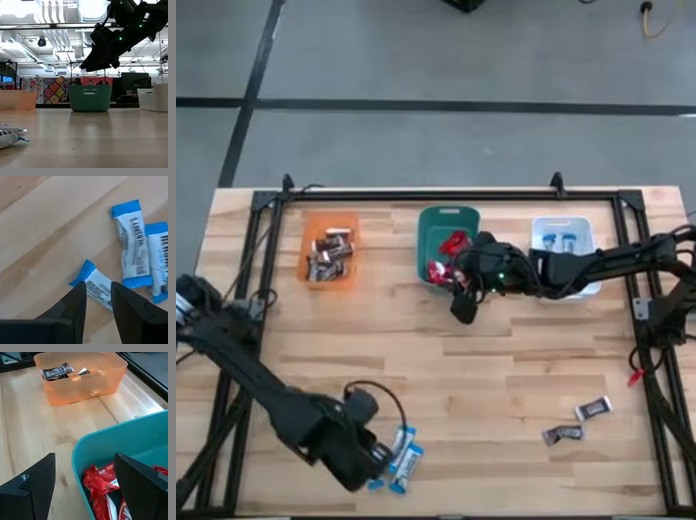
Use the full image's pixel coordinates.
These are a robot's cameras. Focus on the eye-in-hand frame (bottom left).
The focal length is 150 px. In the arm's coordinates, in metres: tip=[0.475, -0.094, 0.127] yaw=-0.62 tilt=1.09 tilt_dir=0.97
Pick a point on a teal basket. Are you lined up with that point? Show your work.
Teal basket: at (150, 436)
Spot straight below the gripper: (86, 511)
Gap right in the image ≈ 0.102 m
Gap up in the image ≈ 0.095 m
Image right, in the arm's axes = (cos(yaw), sin(yaw)) = (cos(-0.62), sin(-0.62)) = (0.814, -0.581)
Image up, in the arm's axes = (-sin(yaw), cos(yaw)) = (0.581, 0.814)
Move = gap right · image right + gap up · image up = 0.102 · (0.814, -0.581) + 0.095 · (0.581, 0.814) = (0.138, 0.018) m
New position = tip + move = (0.475, -0.094) + (0.138, 0.018) = (0.613, -0.076) m
Distance to move = √(0.138² + 0.018²) = 0.139 m
Lined up (within 0.02 m)? 0.139 ≥ 0.02, so no
